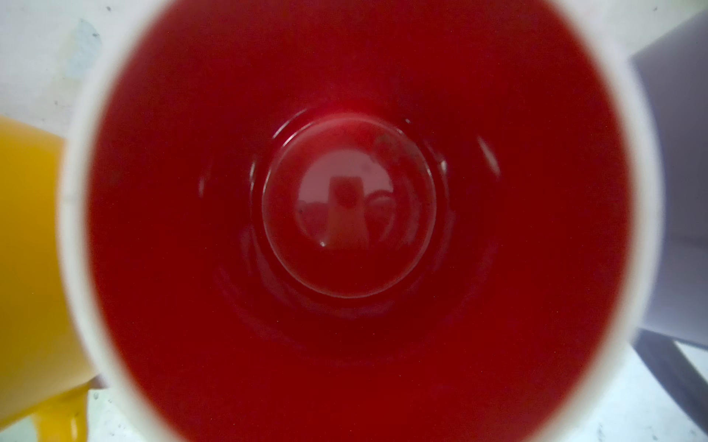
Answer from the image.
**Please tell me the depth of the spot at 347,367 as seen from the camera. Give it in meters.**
0.071 m.

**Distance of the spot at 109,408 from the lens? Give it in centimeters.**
11.9 cm.

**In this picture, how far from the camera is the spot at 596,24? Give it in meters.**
0.140 m.

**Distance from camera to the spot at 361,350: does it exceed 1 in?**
Yes.

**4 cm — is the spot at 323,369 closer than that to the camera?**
No.

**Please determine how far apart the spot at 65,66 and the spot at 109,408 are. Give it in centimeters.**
16.6 cm.

